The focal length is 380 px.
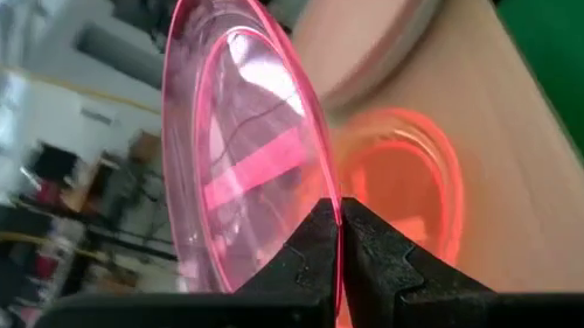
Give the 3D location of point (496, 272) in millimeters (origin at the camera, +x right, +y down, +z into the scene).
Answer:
(84, 44, 152)

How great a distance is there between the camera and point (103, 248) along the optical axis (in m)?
2.337

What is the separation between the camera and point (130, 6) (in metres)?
3.476

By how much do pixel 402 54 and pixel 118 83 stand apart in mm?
4688

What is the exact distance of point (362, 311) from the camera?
0.080 m

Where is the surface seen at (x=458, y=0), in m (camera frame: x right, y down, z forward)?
(0.107, -0.105, 0.235)

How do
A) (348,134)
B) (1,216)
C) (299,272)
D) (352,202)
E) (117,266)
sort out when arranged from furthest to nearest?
(117,266)
(1,216)
(348,134)
(352,202)
(299,272)

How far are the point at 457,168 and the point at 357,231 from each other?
12.6cm

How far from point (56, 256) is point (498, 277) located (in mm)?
2388

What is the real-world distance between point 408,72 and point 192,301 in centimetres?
24.3

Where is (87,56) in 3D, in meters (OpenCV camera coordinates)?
(-2.244, -1.180, 4.169)

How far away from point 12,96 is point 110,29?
47.42 inches

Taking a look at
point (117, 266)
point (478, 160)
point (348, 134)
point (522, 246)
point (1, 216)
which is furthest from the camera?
point (117, 266)

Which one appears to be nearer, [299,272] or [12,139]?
[299,272]

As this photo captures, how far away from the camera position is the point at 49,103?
4115 millimetres

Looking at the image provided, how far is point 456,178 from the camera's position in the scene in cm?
18.5

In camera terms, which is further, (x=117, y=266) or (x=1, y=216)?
(x=117, y=266)

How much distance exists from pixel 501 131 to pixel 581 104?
18.3 centimetres

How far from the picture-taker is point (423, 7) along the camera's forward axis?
0.779ft

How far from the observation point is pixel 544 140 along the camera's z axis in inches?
6.13

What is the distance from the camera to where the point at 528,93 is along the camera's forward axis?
0.558ft

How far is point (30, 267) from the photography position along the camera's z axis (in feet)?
6.539

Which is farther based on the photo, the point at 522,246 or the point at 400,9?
the point at 400,9
